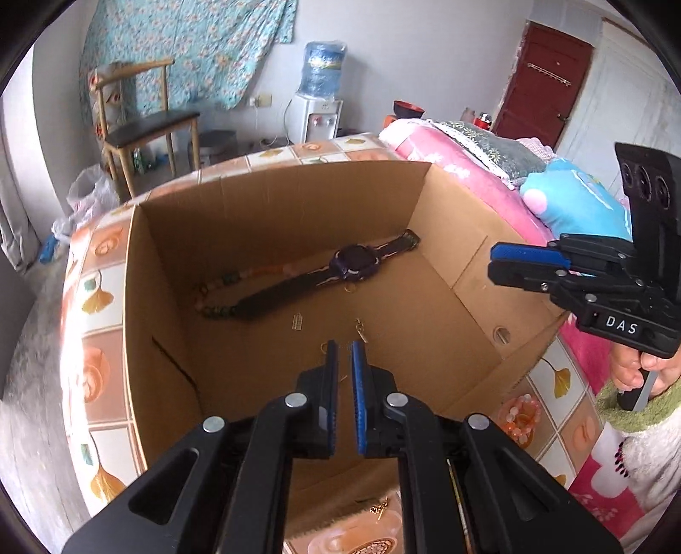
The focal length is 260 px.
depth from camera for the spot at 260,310 8.8 inches
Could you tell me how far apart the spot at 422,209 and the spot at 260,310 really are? 8.6 inches
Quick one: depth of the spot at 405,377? 8.5 inches
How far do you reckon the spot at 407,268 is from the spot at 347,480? 9.1 inches
